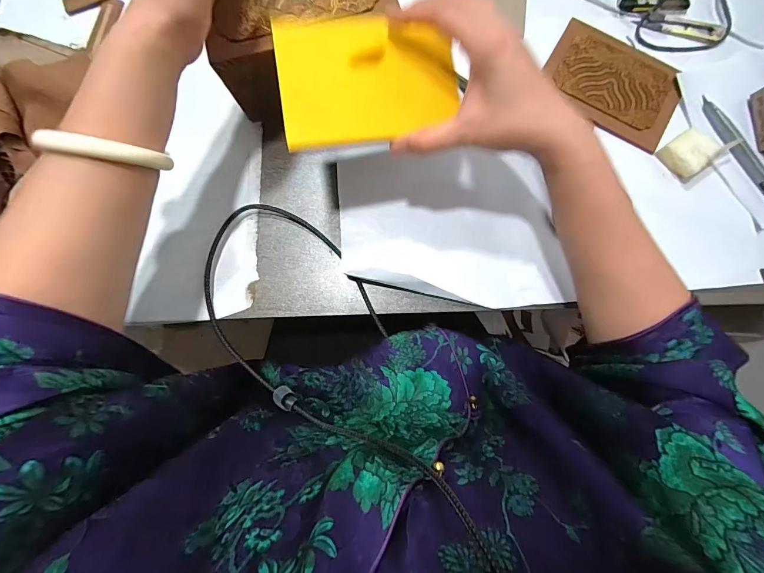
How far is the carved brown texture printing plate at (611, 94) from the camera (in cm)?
43.2
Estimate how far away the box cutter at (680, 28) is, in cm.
45.1
